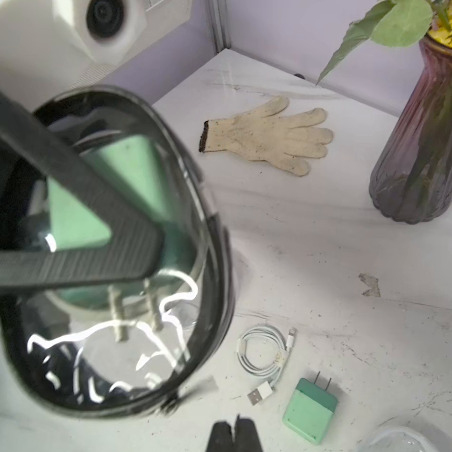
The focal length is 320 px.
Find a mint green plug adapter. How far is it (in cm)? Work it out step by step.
Pixel: (313, 404)
Endpoints: (291, 398), (332, 416)
Span in pixels = √((332 - 291)² + (416 - 398)²) = 45 px
Physical span ≈ 4.1 cm
Distance from the camera = focal length · physical span / span in pixels = 320 · 4.1 / 45 = 29.2 cm
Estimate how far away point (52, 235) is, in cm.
10.8
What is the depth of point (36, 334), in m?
0.103
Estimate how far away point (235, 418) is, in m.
0.345
